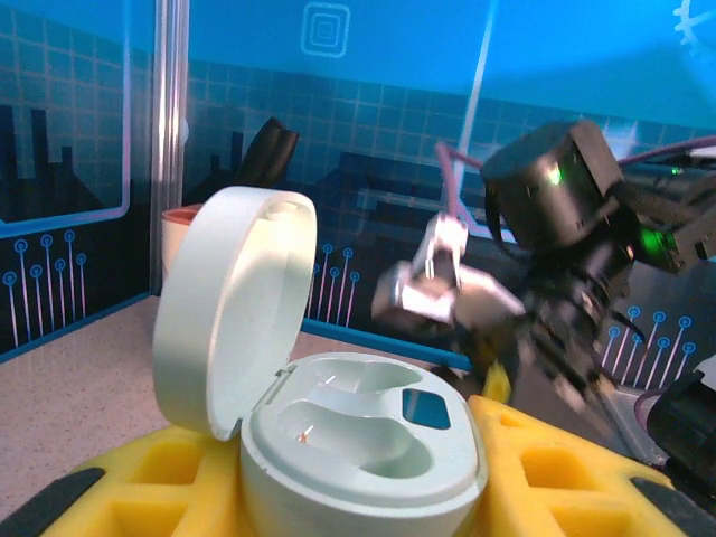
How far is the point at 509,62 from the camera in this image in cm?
62.8

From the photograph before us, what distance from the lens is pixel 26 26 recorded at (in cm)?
50.7

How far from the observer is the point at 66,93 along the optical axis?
1.873 ft

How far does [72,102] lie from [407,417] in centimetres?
69.2

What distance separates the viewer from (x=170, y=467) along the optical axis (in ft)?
0.226

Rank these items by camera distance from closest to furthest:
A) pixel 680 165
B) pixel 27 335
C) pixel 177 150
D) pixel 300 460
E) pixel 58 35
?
pixel 300 460 → pixel 680 165 → pixel 58 35 → pixel 27 335 → pixel 177 150

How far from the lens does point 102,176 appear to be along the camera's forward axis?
0.657 m

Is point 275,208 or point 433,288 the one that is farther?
point 433,288

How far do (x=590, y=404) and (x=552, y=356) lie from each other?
3.0 cm

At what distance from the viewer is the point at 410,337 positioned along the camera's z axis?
2.503ft

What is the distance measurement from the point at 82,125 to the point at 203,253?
0.691m

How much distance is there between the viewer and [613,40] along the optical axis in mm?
594

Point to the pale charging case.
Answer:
[358, 437]

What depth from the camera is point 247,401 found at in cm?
7.5

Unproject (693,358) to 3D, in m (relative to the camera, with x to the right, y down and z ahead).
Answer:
(0.518, 0.140, 0.666)

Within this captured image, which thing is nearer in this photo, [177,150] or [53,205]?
[53,205]

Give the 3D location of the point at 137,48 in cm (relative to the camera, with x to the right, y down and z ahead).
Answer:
(-34.3, -34.0, 66.9)

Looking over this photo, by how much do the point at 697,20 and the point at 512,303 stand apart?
590 mm
